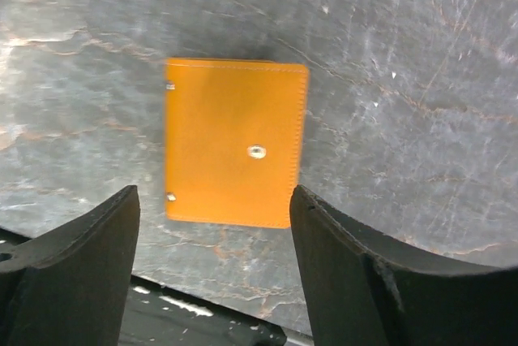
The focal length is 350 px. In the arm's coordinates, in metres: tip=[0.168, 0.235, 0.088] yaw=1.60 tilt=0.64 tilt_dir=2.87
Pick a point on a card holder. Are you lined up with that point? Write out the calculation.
Card holder: at (236, 143)
Spot straight below the gripper: (192, 150)
Gap right in the picture ≈ 0.025 m
Gap up in the picture ≈ 0.005 m
Picture right, in the arm's axes = (cos(yaw), sin(yaw)) = (cos(1.60), sin(1.60)) = (-0.029, 1.000)
Picture up, in the arm's axes = (-sin(yaw), cos(yaw)) = (-1.000, -0.029)
Move = gap right × picture right + gap up × picture up = 0.025 × (-0.029, 1.000) + 0.005 × (-1.000, -0.029) = (-0.006, 0.025) m
Goal = tip + move = (0.168, 0.235) + (-0.006, 0.025) = (0.162, 0.260) m
Distance to move = √((-0.006)² + 0.025²) = 0.026 m
Lined up (within 0.02 m)? 0.026 ≥ 0.02, so no
